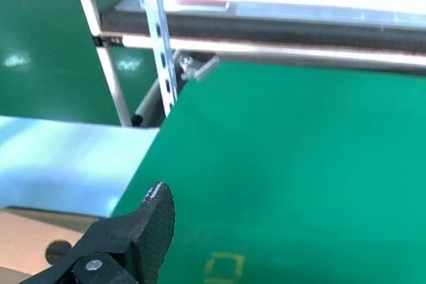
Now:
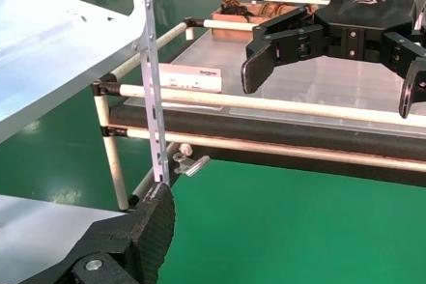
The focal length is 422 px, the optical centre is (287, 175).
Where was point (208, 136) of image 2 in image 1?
[214, 39]
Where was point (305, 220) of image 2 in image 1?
[336, 120]
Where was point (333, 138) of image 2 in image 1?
[355, 35]
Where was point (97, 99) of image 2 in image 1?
[84, 2]
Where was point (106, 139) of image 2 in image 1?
[100, 50]
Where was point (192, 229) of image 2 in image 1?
[209, 135]
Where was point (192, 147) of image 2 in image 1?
[196, 54]
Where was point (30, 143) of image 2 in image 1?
[19, 71]
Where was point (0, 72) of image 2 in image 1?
out of view
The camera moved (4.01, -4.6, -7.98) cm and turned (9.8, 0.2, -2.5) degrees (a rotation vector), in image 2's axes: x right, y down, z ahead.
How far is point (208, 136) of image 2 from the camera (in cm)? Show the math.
Match in image 1: (214, 39)
Lens distortion: small
Corrected for the turn = (214, 39) rotated by (-9.8, -0.2, 2.5) degrees = (220, 112)
Disparity in y = 112 - 136 = -24 px
Pixels from centre = 112 - 175 = -63 px
Depth = (focal length · move down - pixels from centre · move ahead) / disparity = (422 · (-4.6) - (-63) · (-7.98)) / (-24) = (-1941.2 - 502.74) / (-24) = -2443.94 / (-24) = 101.8 cm
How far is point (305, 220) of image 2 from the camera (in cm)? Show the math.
Match in image 1: (336, 120)
Lens distortion: small
Corrected for the turn = (336, 120) rotated by (-9.8, -0.2, 2.5) degrees = (335, 195)
Disparity in x = 335 - 305 = 30 px
Pixels from centre = 335 - 287 = 48 px
Depth = (focal length · move right - pixels from centre · move ahead) / disparity = (422 · 4.01 - 48 · (-7.98)) / 30 = (1692.22 - (-383.04)) / 30 = 2075.26 / 30 = 69.2 cm
